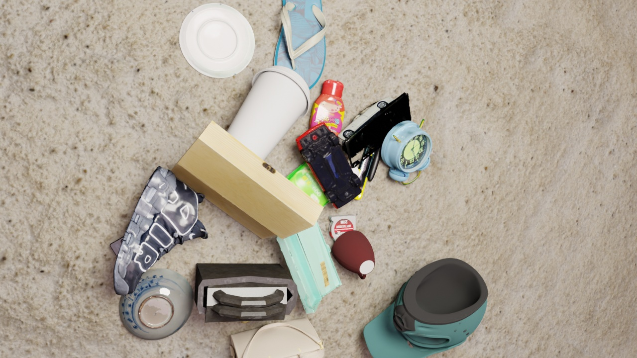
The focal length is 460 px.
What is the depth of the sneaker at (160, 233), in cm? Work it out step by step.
Opposite edges: (182, 181), (120, 295)
Actual span across the line of sight ≈ 25.3 cm
Apparent span = √((182 - 120)² + (295 - 181)²) = 130 px
Depth = focal length × actual span / apparent span = 460 × 25.3 / 130 = 89.5 cm
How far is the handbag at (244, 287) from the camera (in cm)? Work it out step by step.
Opposite edges: (193, 291), (297, 291)
Actual span across the line of sight ≈ 20.6 cm
Apparent span = 297 - 193 = 104 px
Depth = focal length × actual span / apparent span = 460 × 20.6 / 104 = 91.1 cm
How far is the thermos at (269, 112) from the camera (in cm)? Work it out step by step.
Opposite edges: (297, 73), (241, 143)
Actual span across the line of sight ≈ 17.8 cm
Apparent span = √((297 - 241)² + (143 - 73)²) = 90 px
Depth = focal length × actual span / apparent span = 460 × 17.8 / 90 = 91.0 cm
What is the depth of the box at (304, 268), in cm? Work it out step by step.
Opposite edges: (285, 238), (314, 312)
Actual span across the line of sight ≈ 17.7 cm
Apparent span = √((314 - 285)² + (312 - 238)²) = 79 px
Depth = focal length × actual span / apparent span = 460 × 17.7 / 79 = 103.1 cm
